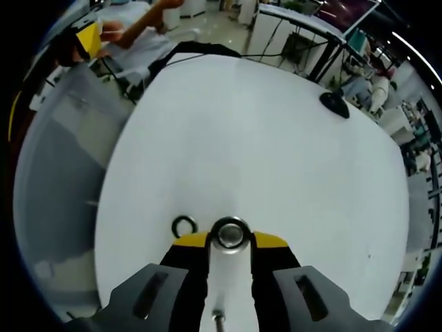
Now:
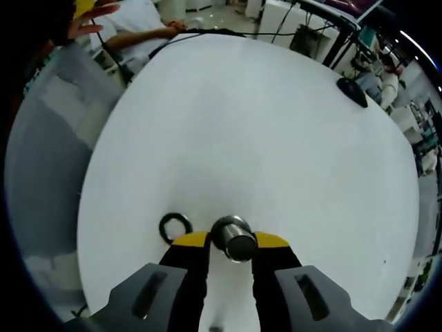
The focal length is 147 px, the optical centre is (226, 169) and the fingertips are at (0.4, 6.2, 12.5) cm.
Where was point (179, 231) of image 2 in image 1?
[187, 230]
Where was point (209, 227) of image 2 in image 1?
[210, 228]
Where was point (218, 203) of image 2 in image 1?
[220, 207]
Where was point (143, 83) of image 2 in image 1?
[149, 104]
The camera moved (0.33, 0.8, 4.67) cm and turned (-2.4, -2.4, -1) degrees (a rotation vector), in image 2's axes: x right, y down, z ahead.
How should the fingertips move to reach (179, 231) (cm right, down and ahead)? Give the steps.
In image 1: (187, 230)
Lens distortion: too large to triangulate
Depth ≈ 13.0 cm
Right of the camera ≈ -4.6 cm
Down from the camera ≈ 6.2 cm
Offset = (right, down, depth) − fingertips = (-4.6, 6.2, 13.0) − (0.4, 6.2, 12.5) = (-5.0, 0.0, 0.5) cm
Is that point where the fingertips would close? no
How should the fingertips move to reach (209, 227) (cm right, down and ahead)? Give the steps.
In image 1: (210, 228)
Lens distortion: small
Corrected for the turn = (210, 228) rotated by (2.4, 2.4, 1) degrees = (215, 221)
Disparity in x = 215 − 209 = 6 px, too small to triangulate
Depth ≈ 13.4 cm
Right of the camera ≈ -1.6 cm
Down from the camera ≈ 5.7 cm
Offset = (right, down, depth) − fingertips = (-1.6, 5.7, 13.4) − (0.4, 6.2, 12.5) = (-2.0, -0.5, 0.9) cm
Is that point where the fingertips would close? maybe
